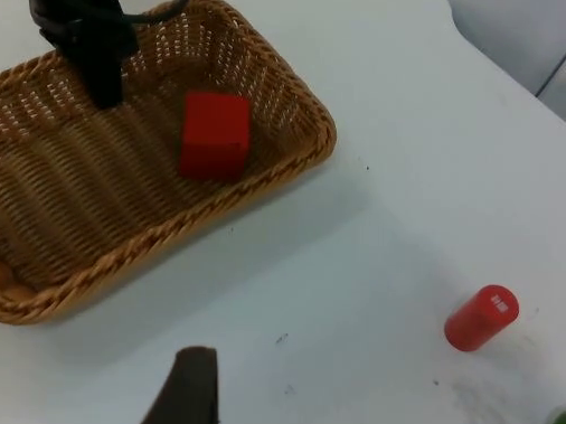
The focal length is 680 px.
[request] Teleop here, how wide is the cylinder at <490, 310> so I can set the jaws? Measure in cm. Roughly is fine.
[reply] About 3 cm.
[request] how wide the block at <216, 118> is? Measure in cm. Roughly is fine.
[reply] About 5 cm.
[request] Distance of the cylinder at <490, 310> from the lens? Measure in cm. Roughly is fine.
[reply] About 45 cm.
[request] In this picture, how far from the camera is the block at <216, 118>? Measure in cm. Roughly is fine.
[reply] About 51 cm.
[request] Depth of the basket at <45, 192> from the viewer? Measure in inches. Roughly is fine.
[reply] About 21 in.
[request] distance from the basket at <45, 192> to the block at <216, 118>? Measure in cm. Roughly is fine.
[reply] About 14 cm.
